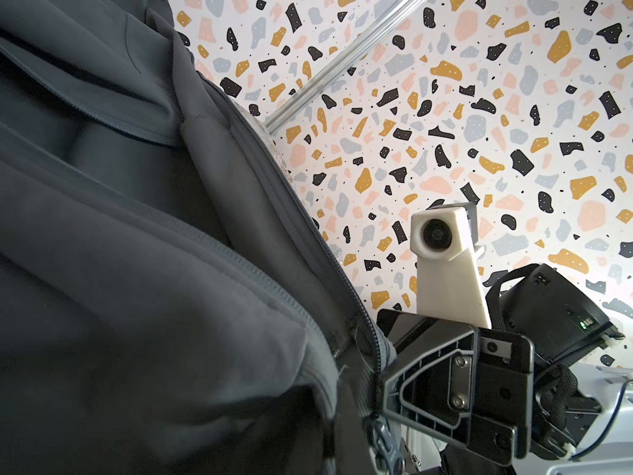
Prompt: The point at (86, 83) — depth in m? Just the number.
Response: 0.148

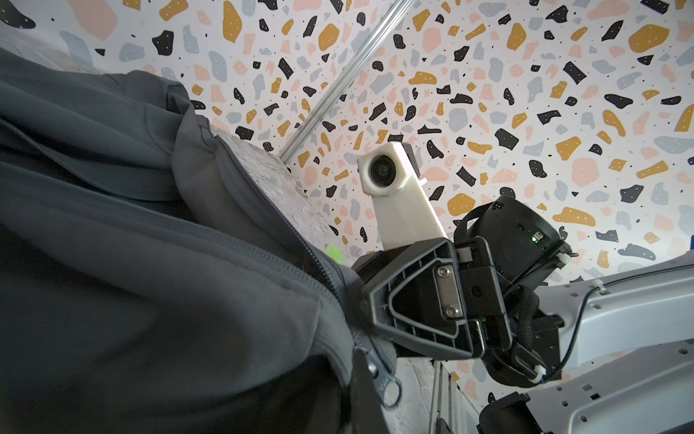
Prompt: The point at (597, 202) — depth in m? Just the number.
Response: 0.546

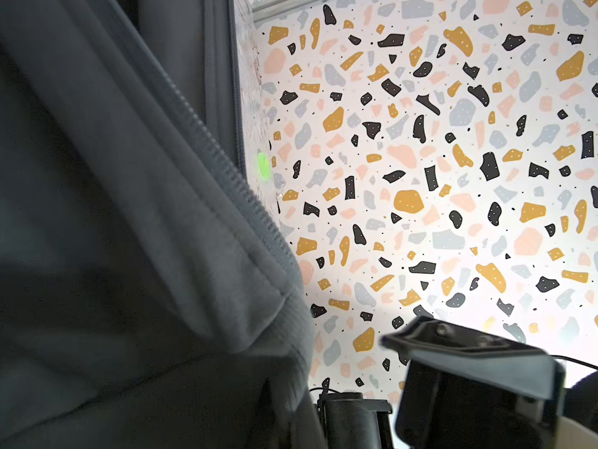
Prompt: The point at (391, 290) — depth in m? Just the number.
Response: 0.683

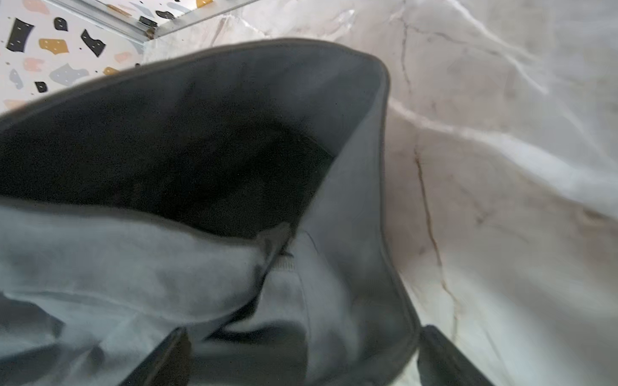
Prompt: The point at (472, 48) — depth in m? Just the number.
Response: 0.124

